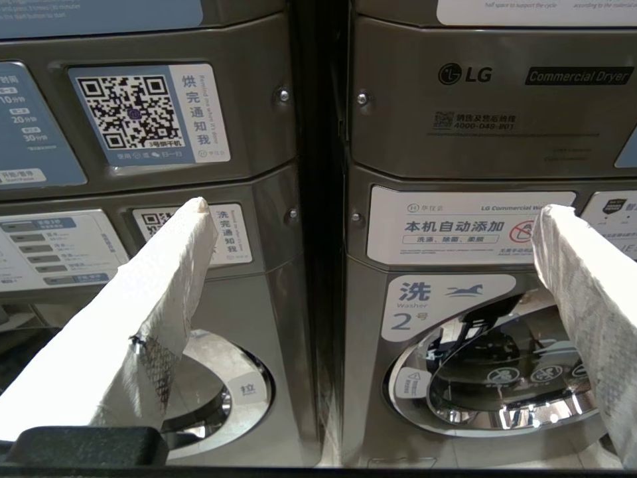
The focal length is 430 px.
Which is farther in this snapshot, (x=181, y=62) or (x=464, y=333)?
(x=464, y=333)

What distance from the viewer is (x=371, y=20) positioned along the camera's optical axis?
0.298 metres

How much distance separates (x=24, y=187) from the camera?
36.8cm

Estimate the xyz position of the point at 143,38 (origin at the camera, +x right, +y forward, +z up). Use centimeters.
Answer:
(-11.2, 28.9, 12.9)

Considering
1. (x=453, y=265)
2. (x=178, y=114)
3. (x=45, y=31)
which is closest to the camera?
(x=45, y=31)

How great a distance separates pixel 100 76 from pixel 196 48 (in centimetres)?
7.0

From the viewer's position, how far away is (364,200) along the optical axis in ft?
1.380

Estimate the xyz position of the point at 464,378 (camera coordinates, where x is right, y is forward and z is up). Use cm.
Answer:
(23.9, 70.3, -22.7)

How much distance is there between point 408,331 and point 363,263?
144 mm

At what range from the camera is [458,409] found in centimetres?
78.2

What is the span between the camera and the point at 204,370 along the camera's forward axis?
0.641 meters

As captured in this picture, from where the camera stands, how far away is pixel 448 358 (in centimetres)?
63.2

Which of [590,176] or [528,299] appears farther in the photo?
[528,299]

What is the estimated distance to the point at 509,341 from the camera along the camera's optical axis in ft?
2.071

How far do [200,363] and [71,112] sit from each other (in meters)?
0.395

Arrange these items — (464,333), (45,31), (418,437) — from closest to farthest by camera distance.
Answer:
(45,31) < (464,333) < (418,437)

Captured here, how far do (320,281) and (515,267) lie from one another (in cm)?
24.9

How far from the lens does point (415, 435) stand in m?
0.867

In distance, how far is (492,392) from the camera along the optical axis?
752 millimetres

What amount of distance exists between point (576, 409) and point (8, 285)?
94.1cm

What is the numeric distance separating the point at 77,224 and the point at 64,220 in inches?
0.45

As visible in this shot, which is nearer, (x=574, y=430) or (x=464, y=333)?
(x=464, y=333)

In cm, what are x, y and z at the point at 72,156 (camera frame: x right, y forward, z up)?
(-19.1, 35.0, 6.4)
